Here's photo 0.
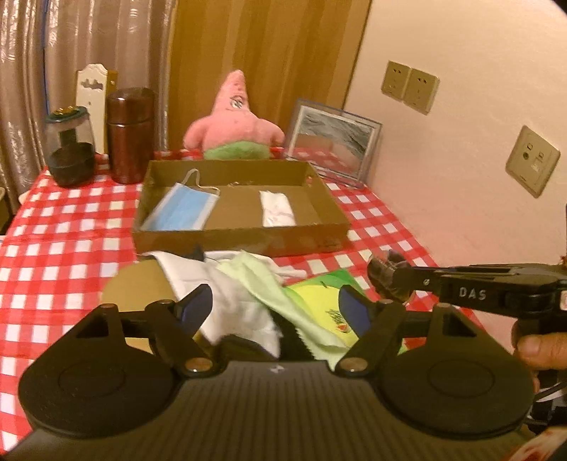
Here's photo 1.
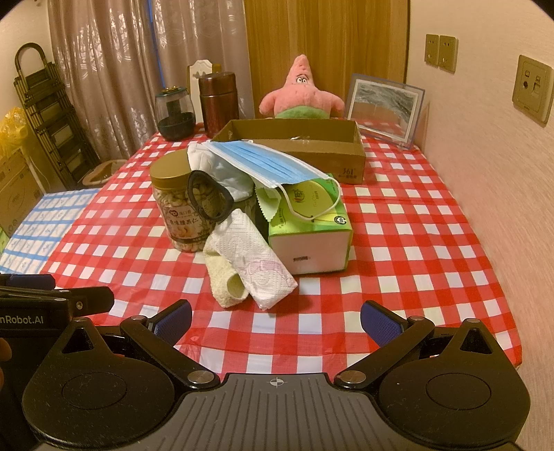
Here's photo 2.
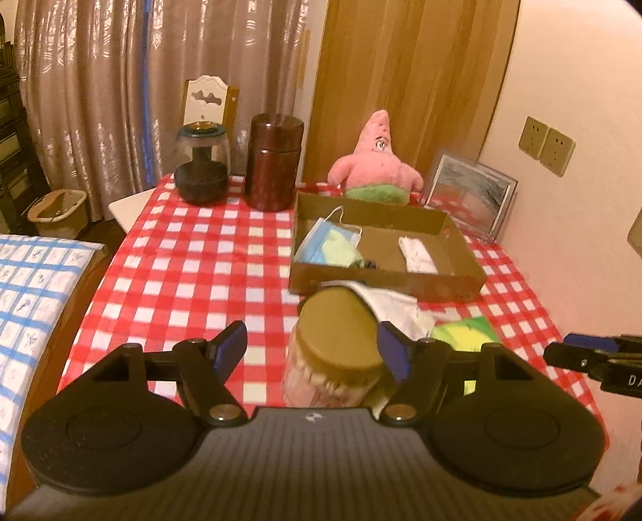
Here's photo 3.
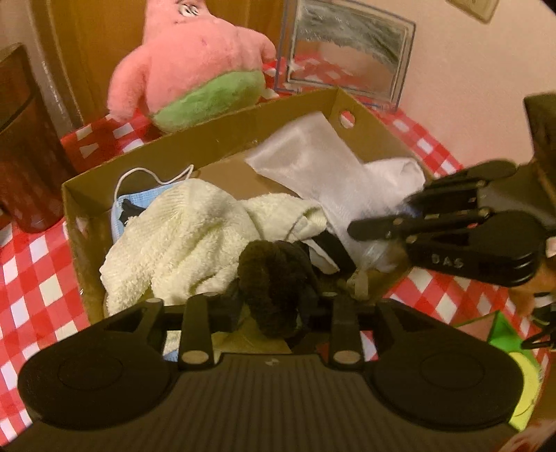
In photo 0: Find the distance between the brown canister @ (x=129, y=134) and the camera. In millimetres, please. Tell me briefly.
Roughly 450 millimetres.

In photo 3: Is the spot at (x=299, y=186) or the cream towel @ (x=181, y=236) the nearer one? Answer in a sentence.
The cream towel @ (x=181, y=236) is closer.

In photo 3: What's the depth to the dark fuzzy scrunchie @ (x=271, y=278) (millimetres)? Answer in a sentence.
The camera is 134 millimetres from the dark fuzzy scrunchie @ (x=271, y=278).

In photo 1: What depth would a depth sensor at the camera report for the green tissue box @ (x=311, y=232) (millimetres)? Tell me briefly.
Maybe 294 millimetres.

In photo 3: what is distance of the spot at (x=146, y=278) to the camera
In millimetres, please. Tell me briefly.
Somewhere near 137 millimetres.

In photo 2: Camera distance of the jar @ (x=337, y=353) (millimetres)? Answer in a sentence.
It's roughly 238 millimetres from the lens.

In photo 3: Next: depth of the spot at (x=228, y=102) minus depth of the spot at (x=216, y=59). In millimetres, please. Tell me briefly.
38 millimetres behind.

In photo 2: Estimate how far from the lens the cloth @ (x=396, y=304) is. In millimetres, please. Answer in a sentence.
It's roughly 278 millimetres from the lens.

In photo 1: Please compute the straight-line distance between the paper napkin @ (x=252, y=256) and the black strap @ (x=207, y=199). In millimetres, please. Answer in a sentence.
I get 118 millimetres.

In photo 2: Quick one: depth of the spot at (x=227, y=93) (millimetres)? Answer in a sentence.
The spot at (x=227, y=93) sits about 957 millimetres away.

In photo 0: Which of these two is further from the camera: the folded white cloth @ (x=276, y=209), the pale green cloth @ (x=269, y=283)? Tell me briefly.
The folded white cloth, by depth.

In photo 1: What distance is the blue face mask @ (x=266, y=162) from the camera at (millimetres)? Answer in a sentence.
The depth is 306 millimetres.

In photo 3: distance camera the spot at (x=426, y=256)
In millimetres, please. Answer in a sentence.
I'd estimate 132 millimetres.

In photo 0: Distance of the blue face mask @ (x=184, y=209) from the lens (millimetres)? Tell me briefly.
466 millimetres or so.

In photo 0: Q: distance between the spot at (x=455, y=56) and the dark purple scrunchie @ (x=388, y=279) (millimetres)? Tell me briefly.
Roughly 481 millimetres.

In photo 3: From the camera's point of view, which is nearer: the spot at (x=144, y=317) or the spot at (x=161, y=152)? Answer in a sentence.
The spot at (x=144, y=317) is closest.

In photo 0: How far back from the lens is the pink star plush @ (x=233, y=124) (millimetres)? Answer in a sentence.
It's 528 millimetres away.

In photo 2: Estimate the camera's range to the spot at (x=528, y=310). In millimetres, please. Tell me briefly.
491 millimetres or so.

